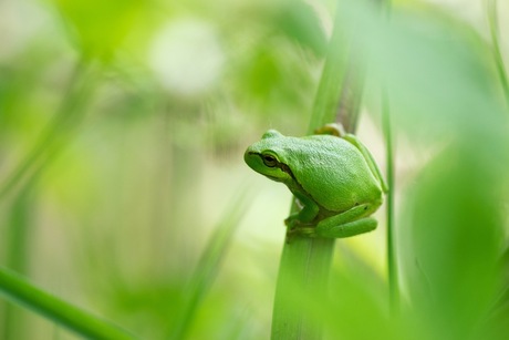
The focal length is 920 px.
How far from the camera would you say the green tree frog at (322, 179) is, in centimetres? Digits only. 24.0
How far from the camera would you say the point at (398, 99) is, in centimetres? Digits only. 14.5
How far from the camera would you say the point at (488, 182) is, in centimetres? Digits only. 14.2
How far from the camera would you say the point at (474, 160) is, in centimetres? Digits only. 14.5
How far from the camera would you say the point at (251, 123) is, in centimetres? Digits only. 29.7
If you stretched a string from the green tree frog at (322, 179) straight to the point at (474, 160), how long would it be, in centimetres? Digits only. 9.6
